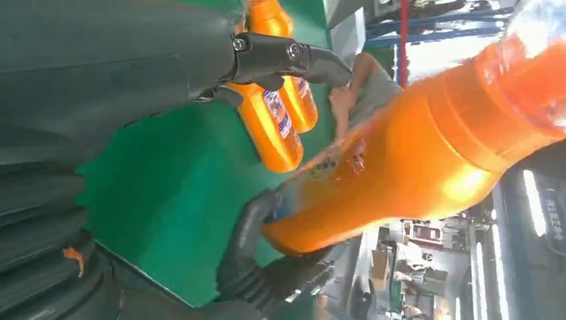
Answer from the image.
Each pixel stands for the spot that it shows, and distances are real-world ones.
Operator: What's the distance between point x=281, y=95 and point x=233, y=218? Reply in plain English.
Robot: It's about 8.8 inches.
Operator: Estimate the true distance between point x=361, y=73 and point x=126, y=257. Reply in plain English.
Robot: ~37.3 inches
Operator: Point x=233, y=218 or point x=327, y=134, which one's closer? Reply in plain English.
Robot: point x=233, y=218
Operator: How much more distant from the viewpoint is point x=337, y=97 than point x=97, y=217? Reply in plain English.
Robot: Close to 24.7 inches.
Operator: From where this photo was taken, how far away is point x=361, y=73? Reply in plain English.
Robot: It's about 40.1 inches away.
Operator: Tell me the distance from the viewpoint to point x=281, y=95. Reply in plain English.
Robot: That's 19.8 inches.
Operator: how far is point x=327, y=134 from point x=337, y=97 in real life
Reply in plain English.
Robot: Somewhere around 4.6 inches.
